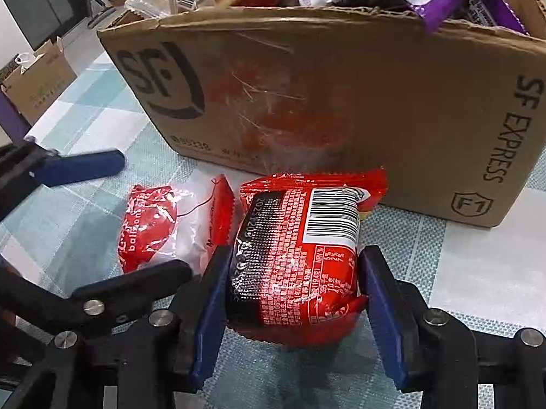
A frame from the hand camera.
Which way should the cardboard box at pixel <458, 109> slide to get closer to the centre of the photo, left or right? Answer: left
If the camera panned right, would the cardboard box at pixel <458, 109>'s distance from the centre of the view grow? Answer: no
